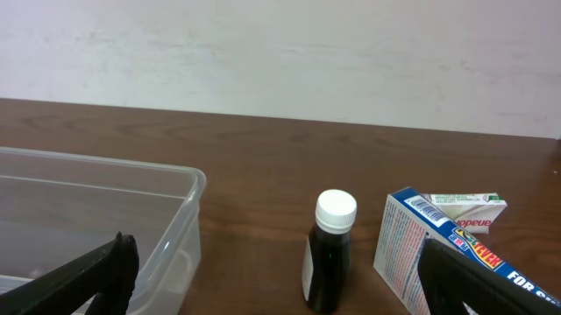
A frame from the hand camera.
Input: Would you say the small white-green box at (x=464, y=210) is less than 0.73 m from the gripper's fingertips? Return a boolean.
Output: True
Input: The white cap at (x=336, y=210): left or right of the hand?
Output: right
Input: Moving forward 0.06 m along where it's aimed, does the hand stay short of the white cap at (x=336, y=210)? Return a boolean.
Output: True
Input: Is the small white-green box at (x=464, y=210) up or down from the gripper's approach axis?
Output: Down
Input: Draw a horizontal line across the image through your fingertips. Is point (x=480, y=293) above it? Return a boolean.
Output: False
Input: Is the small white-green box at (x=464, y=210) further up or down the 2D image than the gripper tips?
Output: Up
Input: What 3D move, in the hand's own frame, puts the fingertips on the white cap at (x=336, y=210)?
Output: 0.040 m right, 0.047 m down, 0.095 m forward
